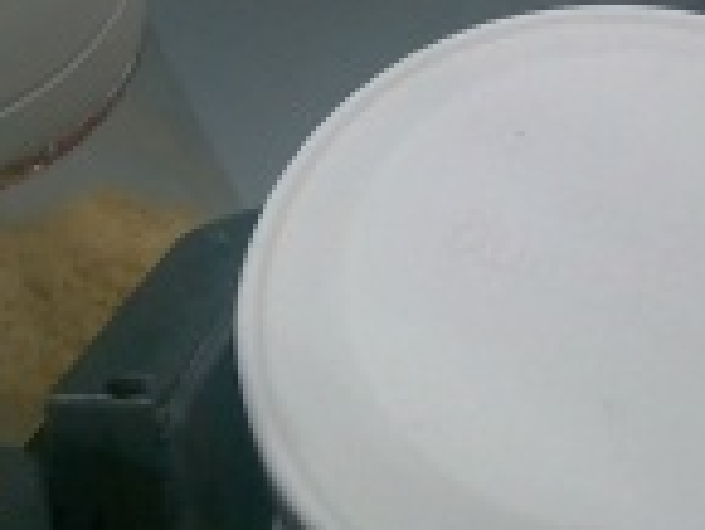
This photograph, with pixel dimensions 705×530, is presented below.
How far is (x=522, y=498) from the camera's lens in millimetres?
65

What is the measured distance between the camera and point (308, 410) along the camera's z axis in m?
0.072

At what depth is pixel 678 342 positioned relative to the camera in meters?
0.069

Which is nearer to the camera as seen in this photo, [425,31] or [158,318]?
[158,318]

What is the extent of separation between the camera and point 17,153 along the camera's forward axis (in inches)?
4.81

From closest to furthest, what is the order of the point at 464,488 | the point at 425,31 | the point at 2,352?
1. the point at 464,488
2. the point at 2,352
3. the point at 425,31

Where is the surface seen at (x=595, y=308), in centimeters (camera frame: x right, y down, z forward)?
(1.7, 0.3, 7.2)

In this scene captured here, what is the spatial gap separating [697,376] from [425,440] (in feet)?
0.060

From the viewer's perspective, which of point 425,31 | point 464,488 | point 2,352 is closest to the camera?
point 464,488

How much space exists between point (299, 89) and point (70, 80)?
17.7cm

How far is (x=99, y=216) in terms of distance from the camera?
0.135m

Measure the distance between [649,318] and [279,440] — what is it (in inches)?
1.03

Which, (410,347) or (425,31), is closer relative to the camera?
(410,347)

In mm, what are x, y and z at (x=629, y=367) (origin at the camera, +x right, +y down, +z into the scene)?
(18, 7, 69)

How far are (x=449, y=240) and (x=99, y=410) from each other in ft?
0.088

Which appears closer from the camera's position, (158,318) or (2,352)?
(158,318)

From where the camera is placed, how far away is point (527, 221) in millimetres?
78

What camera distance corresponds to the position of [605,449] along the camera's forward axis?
0.066m

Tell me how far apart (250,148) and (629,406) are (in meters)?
0.225

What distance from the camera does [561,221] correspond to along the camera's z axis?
0.254 feet

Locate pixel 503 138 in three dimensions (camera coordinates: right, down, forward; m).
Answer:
(0.012, -0.010, 0.083)

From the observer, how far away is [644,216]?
0.251 ft
